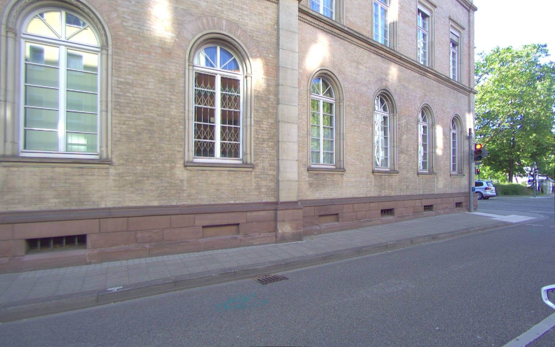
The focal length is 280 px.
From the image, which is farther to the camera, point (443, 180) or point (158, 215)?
point (443, 180)

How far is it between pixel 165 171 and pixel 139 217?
0.99 metres

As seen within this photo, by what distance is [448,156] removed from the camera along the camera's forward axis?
45.5 feet

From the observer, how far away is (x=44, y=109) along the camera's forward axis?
5320 millimetres

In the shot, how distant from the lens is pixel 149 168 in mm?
5610

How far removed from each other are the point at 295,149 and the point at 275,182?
48.0 inches

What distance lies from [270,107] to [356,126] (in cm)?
352

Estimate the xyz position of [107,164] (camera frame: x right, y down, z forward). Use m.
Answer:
(-3.21, -0.20, 5.30)

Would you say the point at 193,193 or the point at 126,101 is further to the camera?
the point at 193,193

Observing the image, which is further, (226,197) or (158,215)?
(226,197)

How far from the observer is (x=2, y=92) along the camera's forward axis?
4616mm

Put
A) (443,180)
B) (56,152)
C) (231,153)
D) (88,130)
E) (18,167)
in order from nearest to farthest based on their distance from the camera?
(18,167) → (56,152) → (88,130) → (231,153) → (443,180)

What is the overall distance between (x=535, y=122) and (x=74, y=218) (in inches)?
1489

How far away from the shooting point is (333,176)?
856 cm

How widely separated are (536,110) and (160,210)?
34.1 metres

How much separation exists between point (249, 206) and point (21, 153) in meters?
4.21

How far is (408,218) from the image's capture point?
10.6 meters

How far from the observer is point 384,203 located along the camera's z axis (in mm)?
10059

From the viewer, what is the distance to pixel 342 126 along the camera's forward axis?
877cm

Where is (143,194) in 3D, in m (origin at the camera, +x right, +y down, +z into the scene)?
(-2.67, 0.36, 5.58)

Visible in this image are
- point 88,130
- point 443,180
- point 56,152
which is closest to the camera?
point 56,152

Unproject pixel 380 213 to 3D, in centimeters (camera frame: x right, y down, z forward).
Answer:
(357, 129, 1006)

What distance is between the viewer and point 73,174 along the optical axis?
505cm
